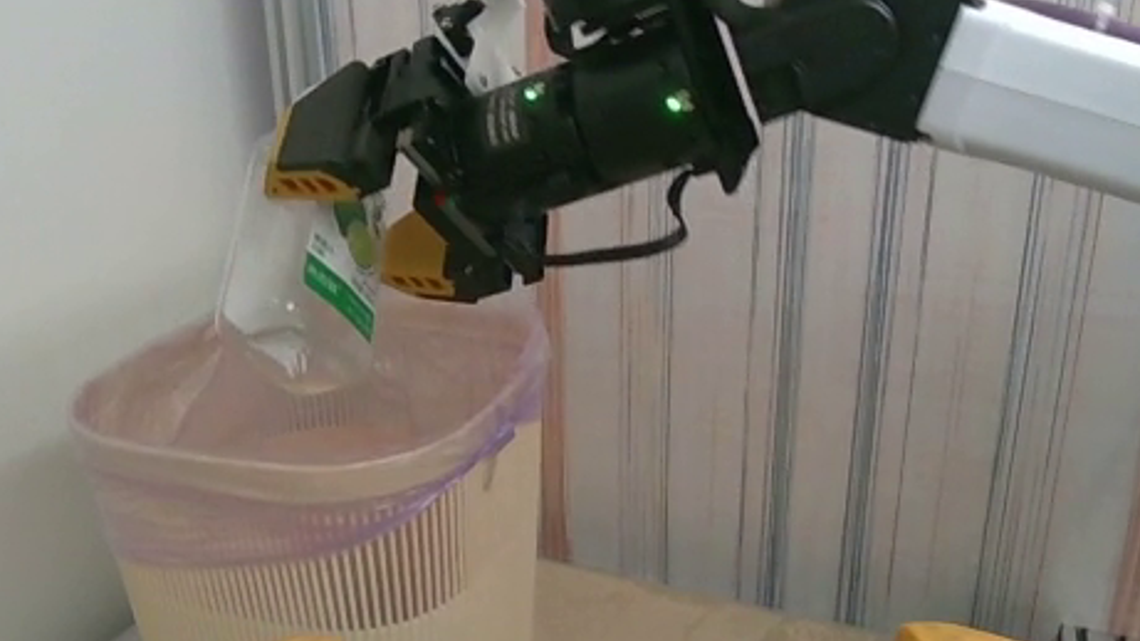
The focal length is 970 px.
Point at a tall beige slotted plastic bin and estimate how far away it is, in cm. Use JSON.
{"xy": [362, 516], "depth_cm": 47.1}
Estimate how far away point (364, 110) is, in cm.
40.8
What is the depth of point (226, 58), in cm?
91.6
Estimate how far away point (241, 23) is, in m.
0.930
